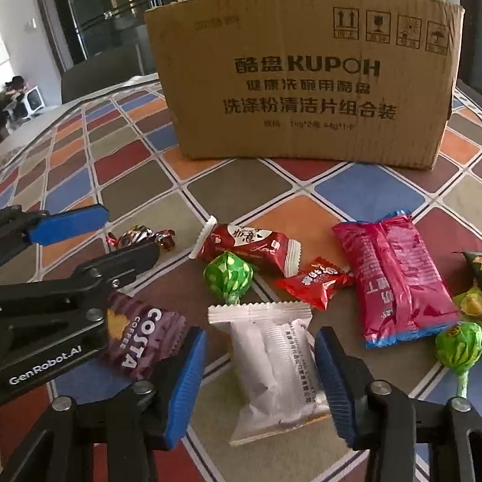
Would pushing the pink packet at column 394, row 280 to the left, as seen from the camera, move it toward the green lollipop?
yes
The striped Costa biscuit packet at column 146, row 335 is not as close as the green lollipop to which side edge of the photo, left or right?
right
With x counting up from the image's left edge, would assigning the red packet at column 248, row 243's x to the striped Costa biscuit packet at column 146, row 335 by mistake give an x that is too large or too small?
too large
